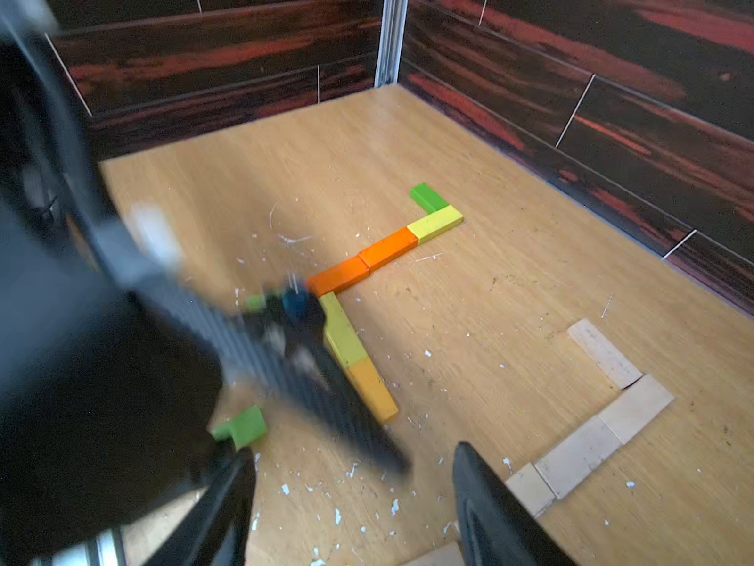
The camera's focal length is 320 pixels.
Q: How far left or right should I steer the arm to line up with the yellow-green block at x=341, y=333? In centimeters, please.
A: 0.7cm to the left
Q: Side offset from my fingertips to the amber block at x=373, y=388? In centimeters, please.
A: 2.6cm to the right
Q: How far away from the viewer does the yellow-green block at x=341, y=333 sit? In centimeters, please.
A: 35.6cm
Q: Quick check: fingertips to the amber block at x=373, y=388, along the approach axis, how far? In centimeters, please.
A: 17.9cm
